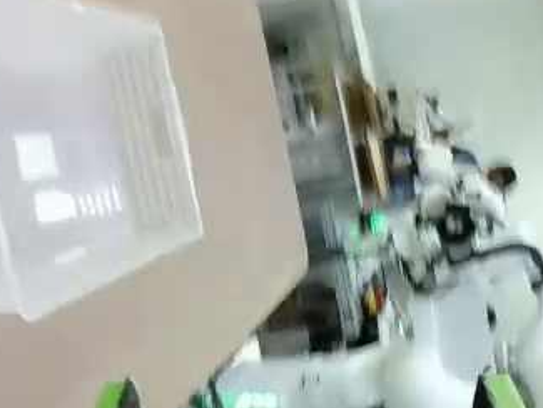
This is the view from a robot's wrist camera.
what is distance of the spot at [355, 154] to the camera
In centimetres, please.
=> 271.9 cm
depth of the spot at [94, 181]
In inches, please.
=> 21.9 in
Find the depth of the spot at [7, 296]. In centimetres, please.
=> 33.2 cm
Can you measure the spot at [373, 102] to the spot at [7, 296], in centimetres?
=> 267.6 cm
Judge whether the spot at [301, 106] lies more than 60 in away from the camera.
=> Yes
